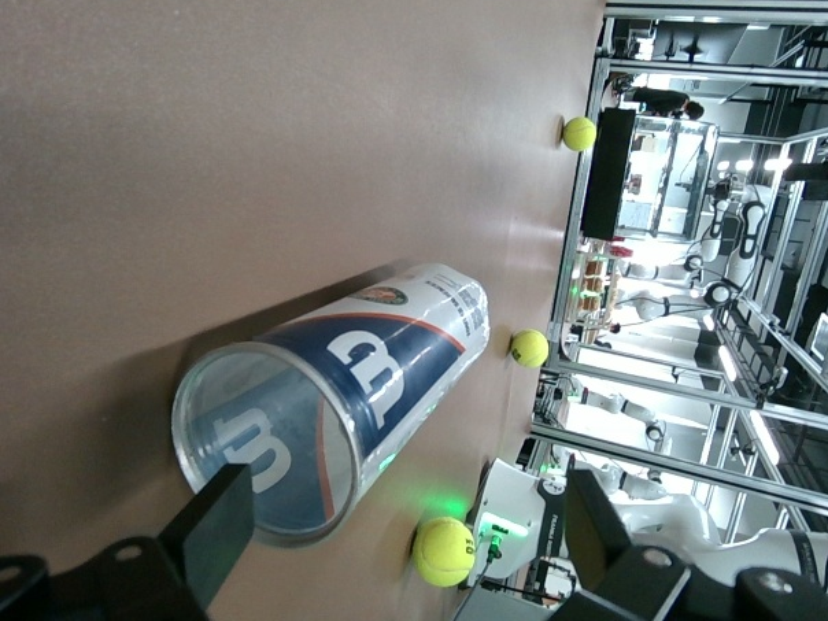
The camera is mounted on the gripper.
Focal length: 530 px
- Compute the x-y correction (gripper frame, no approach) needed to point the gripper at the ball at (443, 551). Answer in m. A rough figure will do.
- 0.01 metres to the right / 0.22 metres down
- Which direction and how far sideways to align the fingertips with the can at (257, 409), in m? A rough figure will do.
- 0.07 metres to the left
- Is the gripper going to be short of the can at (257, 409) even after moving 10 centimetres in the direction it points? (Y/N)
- N
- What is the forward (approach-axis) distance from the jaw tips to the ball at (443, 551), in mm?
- Approximately 347 millimetres
